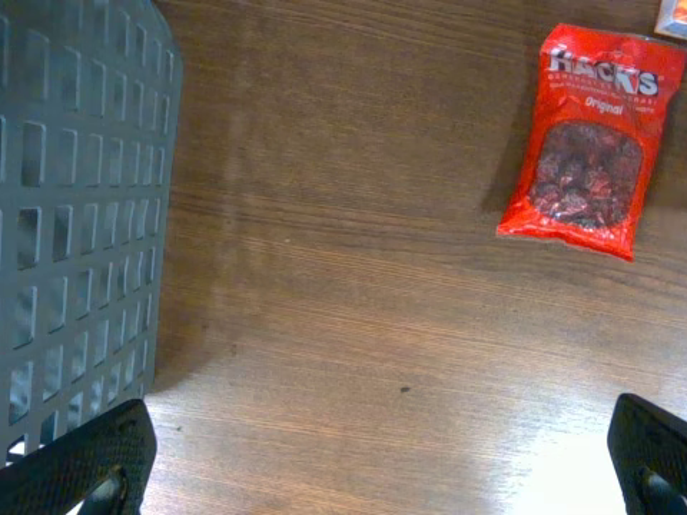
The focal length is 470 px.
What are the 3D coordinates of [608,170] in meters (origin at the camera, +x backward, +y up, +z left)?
(-0.334, 0.066, -0.201)

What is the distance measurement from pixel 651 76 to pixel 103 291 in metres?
0.418

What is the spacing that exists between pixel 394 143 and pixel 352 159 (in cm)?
3.6

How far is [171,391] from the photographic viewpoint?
1.392ft

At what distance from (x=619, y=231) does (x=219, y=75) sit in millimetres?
339

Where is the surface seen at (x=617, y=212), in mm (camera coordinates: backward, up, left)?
(-337, 35, -210)

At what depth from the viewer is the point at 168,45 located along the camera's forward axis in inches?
13.91

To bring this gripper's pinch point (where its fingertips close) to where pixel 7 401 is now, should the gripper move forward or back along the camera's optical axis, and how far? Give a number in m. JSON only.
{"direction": "forward", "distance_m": 0.137}

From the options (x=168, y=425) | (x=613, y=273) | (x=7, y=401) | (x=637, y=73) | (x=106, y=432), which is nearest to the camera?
(x=106, y=432)

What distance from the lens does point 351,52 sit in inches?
14.65

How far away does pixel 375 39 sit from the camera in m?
0.369

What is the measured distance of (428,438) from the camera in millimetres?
406

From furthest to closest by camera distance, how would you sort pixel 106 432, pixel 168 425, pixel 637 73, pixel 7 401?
1. pixel 168 425
2. pixel 637 73
3. pixel 7 401
4. pixel 106 432

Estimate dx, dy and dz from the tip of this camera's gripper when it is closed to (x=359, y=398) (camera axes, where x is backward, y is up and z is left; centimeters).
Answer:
(-31.3, -9.0, -0.7)

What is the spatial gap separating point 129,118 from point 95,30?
0.061 metres

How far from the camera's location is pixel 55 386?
0.898 ft

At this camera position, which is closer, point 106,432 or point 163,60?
point 106,432

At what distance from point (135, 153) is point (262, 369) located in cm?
20.2

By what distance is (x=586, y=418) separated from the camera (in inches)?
15.32

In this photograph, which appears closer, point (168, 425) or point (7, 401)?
point (7, 401)

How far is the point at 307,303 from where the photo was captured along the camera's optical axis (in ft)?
1.319

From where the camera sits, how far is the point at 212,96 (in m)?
0.388

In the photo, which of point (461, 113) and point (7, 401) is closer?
point (7, 401)

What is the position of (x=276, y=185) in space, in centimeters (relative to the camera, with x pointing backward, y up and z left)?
(-39.2, 6.0, 5.4)

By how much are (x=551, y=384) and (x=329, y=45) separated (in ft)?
1.115

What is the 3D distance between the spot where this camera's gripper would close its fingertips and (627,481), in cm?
4.9

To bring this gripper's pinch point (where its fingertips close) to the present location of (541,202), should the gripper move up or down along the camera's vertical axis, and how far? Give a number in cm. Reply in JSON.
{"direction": "up", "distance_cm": 7.6}
